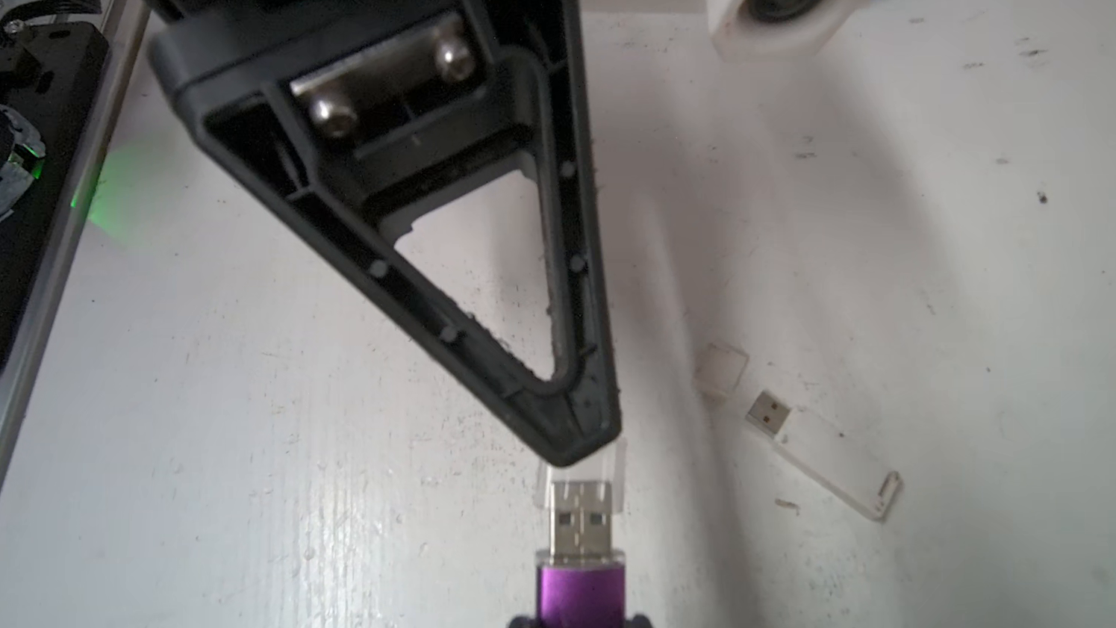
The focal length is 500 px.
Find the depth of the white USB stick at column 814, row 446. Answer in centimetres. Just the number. 18.3
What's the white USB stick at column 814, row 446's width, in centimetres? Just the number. 2.0
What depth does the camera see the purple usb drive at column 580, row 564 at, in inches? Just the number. 3.7
